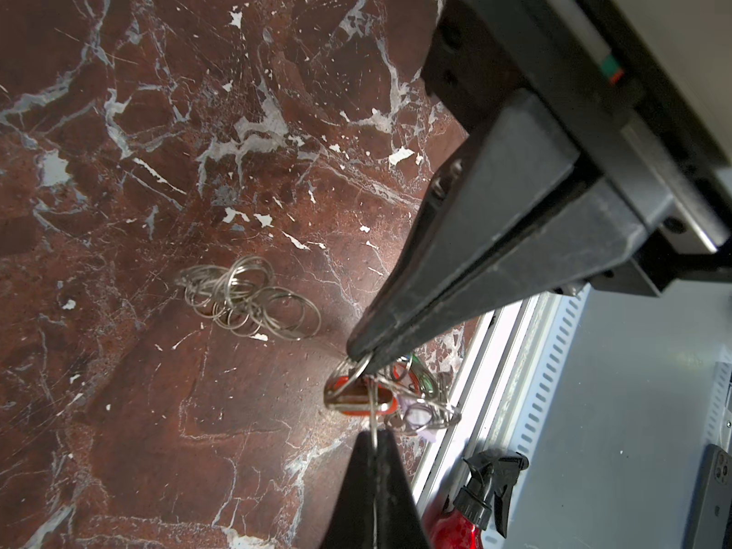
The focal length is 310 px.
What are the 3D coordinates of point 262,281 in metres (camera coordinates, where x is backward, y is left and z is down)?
(-0.238, 0.079, 0.004)

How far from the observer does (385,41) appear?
280mm

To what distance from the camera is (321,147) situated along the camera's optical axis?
256 mm

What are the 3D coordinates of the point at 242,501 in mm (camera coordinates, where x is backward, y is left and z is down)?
(-230, 90, 155)

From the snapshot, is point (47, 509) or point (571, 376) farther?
point (571, 376)

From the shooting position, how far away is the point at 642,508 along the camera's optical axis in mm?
397

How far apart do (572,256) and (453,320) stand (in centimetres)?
3.3

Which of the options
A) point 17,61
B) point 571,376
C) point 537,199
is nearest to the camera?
point 537,199

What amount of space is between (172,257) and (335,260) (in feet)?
0.379

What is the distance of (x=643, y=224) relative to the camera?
7.0 cm

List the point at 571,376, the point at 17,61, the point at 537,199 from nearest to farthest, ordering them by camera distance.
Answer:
the point at 537,199
the point at 17,61
the point at 571,376

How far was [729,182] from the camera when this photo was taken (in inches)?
2.81

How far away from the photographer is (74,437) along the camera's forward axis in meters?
0.197

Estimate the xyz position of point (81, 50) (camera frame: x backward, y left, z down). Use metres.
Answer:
(-0.202, 0.181, -0.134)

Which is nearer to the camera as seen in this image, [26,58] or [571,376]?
[26,58]

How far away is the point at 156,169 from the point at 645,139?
0.257m

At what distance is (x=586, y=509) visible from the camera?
0.357 meters

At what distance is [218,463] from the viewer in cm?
22.5

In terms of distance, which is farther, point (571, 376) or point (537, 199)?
point (571, 376)

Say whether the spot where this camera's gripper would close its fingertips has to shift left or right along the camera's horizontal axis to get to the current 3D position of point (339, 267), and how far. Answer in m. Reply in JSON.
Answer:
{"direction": "left", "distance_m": 0.024}

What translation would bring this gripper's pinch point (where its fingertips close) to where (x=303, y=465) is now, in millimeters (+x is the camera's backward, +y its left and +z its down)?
(-152, 52, 90)

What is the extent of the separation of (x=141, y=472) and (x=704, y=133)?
0.307 meters

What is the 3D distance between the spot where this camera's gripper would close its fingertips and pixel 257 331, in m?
0.165

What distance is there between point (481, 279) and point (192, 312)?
209 millimetres

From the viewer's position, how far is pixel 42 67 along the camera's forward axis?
0.641ft

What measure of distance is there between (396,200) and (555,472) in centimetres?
33.4

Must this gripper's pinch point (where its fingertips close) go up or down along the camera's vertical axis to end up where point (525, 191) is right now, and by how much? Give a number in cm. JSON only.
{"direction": "up", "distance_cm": 6.9}
